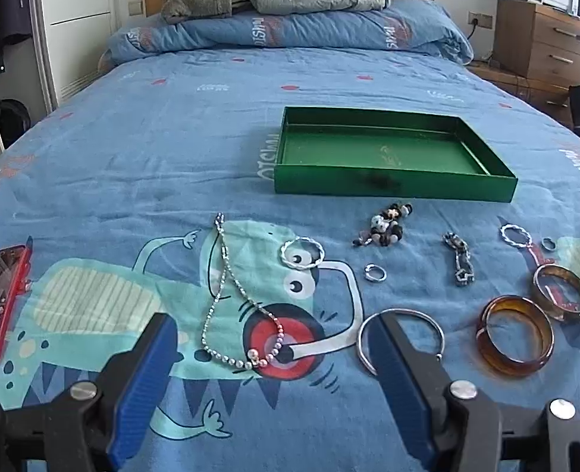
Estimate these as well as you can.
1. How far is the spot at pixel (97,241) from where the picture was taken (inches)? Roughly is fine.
about 14 in
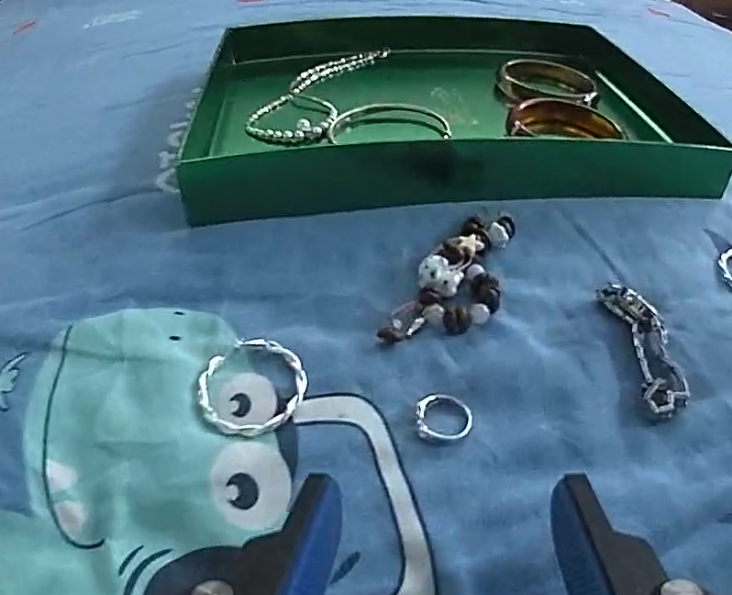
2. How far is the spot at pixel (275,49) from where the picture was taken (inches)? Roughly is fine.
about 16 in
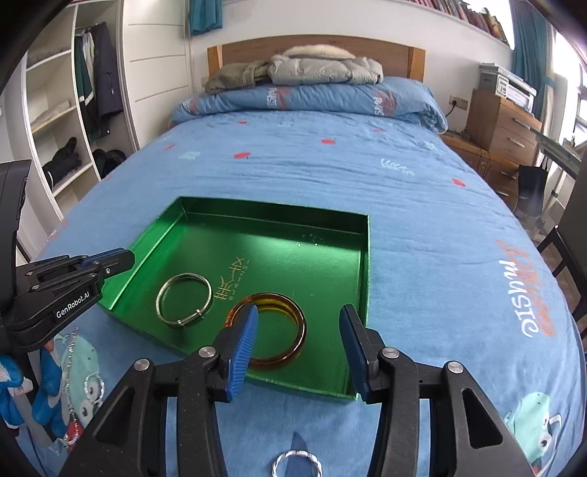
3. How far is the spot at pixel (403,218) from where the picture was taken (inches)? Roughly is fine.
about 13 in
